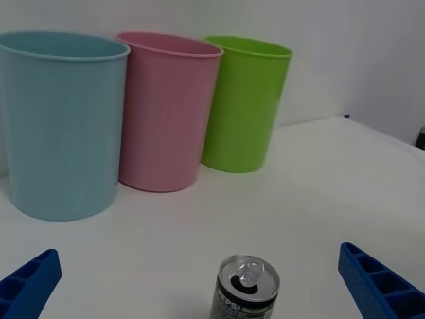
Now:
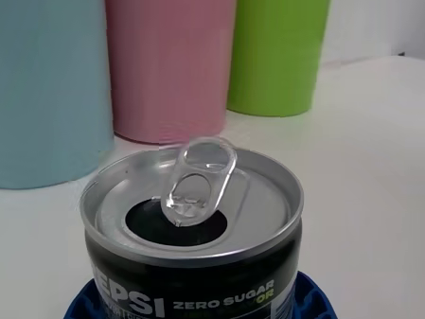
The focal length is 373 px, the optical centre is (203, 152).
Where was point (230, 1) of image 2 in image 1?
[209, 98]
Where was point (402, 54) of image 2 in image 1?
[347, 116]
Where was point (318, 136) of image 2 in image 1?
[265, 192]
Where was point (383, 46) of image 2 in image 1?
[332, 110]
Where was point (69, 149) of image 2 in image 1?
[93, 196]
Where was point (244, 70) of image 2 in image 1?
[216, 138]
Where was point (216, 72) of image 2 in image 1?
[195, 144]
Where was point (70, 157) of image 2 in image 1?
[93, 202]
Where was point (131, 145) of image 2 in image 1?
[131, 190]
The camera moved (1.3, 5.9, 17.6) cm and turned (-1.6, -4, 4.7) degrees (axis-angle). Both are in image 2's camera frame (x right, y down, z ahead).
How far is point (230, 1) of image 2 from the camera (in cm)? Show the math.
In image 1: (209, 98)
Lens distortion: small
Corrected for the turn = (209, 98) rotated by (1.6, 4, -4.7) degrees = (230, 86)
Disparity in y = 86 − 1 = 85 px
Pixels from centre = 86 − 152 = -66 px
Depth = (focal length × move down − pixels from centre × move ahead) ÷ disparity = (373 × 5.9 − (-66) × 17.6) ÷ 85 = (2200.7 − (-1161.6)) ÷ 85 = 3362.3 ÷ 85 = 39.6 cm
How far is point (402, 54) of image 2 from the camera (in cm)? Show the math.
In image 1: (347, 116)
Lens distortion: small
Corrected for the turn = (347, 116) rotated by (1.6, 4, -4.7) degrees = (374, 91)
Disparity in y = 91 − 54 = 37 px
Pixels from centre = 91 − 152 = -61 px
Depth = (focal length × move down − pixels from centre × move ahead) ÷ disparity = (373 × 5.9 − (-61) × 17.6) ÷ 37 = (2200.7 − (-1073.6)) ÷ 37 = 3274.3 ÷ 37 = 88.5 cm
